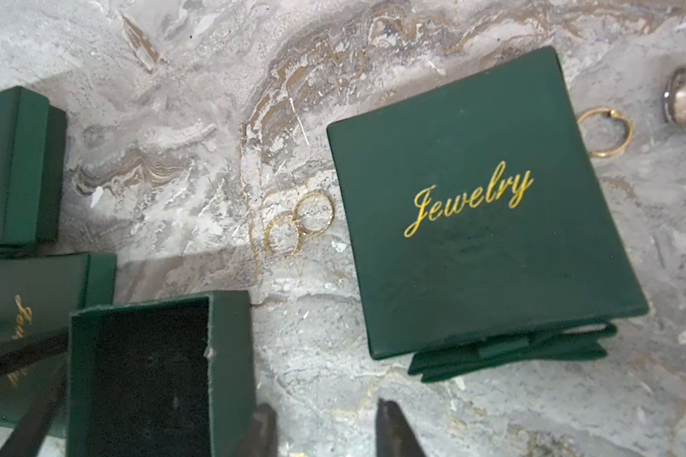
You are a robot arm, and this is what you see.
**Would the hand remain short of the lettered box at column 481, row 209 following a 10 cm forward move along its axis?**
no

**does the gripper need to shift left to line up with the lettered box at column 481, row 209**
no

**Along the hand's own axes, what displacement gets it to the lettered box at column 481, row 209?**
right: 5.1 cm, up: 2.3 cm, forward: 5.9 cm

